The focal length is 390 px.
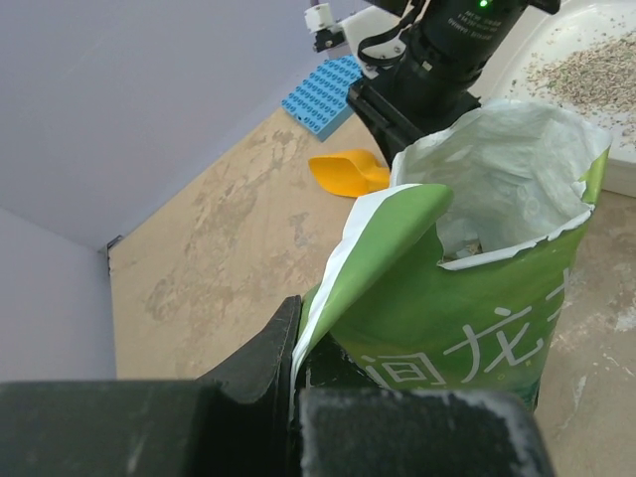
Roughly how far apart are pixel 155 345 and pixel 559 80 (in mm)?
615

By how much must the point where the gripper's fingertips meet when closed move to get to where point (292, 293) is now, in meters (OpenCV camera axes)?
(-0.031, 0.039, 0.327)

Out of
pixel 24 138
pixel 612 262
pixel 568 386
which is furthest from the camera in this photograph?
pixel 24 138

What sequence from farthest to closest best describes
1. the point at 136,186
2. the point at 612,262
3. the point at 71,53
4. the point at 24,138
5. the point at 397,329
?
the point at 136,186, the point at 24,138, the point at 71,53, the point at 612,262, the point at 397,329

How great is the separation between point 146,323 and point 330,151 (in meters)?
0.378

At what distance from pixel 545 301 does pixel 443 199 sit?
7.2 centimetres

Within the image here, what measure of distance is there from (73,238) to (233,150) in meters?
0.355

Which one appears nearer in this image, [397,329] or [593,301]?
[397,329]

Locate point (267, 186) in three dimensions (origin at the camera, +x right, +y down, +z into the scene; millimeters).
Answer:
(-87, -85, 594)

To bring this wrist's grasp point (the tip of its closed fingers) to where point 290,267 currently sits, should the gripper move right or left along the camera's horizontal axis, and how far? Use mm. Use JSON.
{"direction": "left", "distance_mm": 35}

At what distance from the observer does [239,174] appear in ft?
2.111

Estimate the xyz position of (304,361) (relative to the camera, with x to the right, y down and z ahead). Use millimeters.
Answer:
(-4, 27, 86)

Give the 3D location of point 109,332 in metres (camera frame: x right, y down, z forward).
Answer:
(-0.350, 0.148, 0.627)

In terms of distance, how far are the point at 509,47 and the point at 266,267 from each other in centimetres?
40.8

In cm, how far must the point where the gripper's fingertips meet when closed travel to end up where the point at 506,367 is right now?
8.5

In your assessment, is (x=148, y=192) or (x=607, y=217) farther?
(x=148, y=192)

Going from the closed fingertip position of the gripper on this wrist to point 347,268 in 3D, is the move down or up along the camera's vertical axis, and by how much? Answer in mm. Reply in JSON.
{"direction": "up", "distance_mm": 17}

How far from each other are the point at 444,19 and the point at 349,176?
250mm

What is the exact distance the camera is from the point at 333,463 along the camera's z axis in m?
0.030

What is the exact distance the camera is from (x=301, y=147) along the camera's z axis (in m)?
0.597

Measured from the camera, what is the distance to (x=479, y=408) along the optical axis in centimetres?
3.3

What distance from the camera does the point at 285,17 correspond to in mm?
611

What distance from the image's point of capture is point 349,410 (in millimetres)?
32

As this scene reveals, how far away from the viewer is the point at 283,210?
551mm

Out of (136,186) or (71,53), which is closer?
(71,53)

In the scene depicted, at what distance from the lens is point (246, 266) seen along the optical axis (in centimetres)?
53.5

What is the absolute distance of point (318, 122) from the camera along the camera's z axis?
57.5cm
